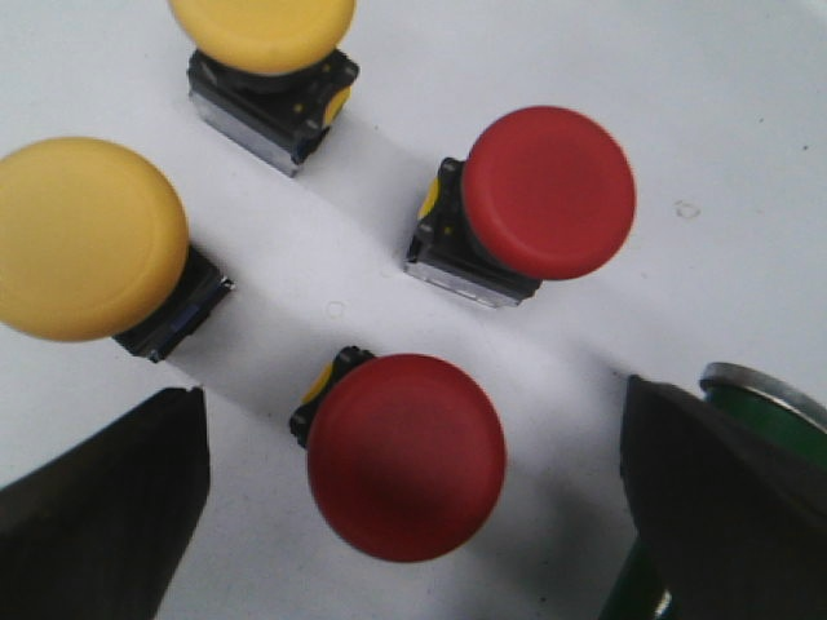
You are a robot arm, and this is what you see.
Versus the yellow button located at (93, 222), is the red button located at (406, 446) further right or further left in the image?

right

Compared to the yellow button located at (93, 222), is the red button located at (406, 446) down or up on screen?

down

